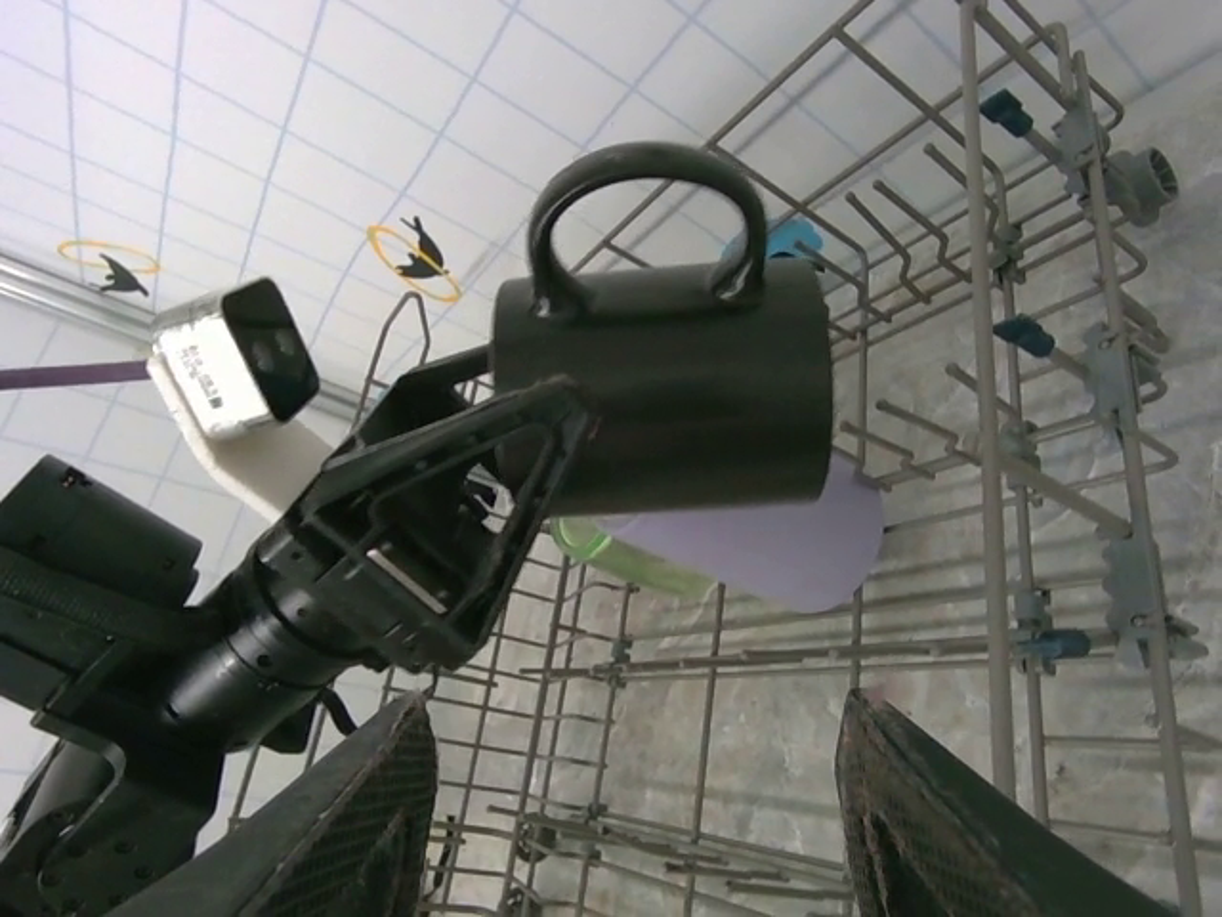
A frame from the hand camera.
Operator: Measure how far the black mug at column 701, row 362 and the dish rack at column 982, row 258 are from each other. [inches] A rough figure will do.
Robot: Straight line: 3 in.
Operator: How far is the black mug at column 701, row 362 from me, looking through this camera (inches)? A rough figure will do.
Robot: Roughly 8 in from the viewpoint.
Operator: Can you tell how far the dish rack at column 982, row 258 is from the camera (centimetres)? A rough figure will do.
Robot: Somewhere near 21 cm.
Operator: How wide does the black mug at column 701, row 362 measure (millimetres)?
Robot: Approximately 96 mm.
